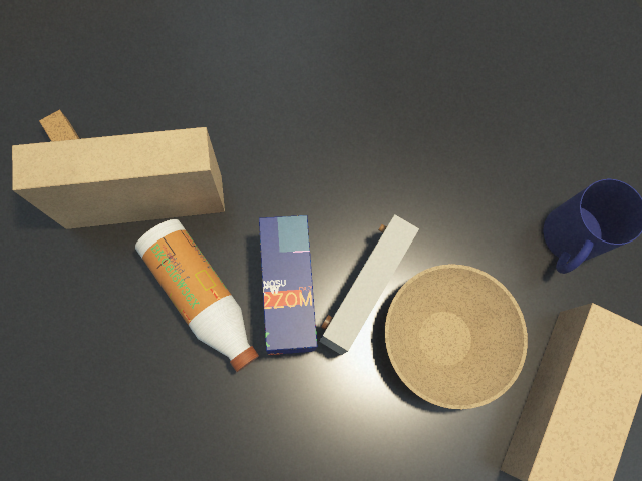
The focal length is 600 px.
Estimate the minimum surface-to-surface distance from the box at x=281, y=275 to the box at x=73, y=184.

5.3 cm

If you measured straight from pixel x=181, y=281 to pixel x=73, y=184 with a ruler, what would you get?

14.8 cm

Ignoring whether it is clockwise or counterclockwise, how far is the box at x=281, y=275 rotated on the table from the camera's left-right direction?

85°

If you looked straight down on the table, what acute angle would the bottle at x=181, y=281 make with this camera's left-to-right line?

54°

